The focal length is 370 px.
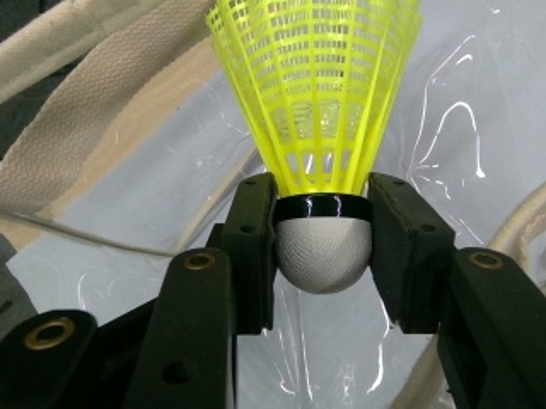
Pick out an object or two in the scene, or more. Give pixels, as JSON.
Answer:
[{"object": "yellow plastic shuttlecock", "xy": [318, 94]}]

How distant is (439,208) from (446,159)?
0.038m

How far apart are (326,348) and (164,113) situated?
23.9 cm

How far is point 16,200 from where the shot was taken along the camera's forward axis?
0.465 ft

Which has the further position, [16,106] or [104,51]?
[16,106]

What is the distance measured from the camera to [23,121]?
124.2 centimetres

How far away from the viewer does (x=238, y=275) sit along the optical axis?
3.12 inches

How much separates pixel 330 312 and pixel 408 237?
204mm

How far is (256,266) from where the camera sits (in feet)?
0.256

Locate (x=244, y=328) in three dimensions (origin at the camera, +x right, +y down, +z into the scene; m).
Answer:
(-0.006, 0.027, 0.082)

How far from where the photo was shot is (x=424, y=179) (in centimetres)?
26.9

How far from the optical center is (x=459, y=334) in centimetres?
6.9

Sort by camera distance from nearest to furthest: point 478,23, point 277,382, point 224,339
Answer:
point 224,339 < point 277,382 < point 478,23

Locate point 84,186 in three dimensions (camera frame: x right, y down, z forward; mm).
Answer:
(-165, -16, 337)

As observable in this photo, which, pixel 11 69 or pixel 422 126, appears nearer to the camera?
pixel 11 69

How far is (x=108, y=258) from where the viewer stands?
31.3 cm

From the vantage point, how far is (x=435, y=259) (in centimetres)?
7.5

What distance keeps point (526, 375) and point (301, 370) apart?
23.7cm
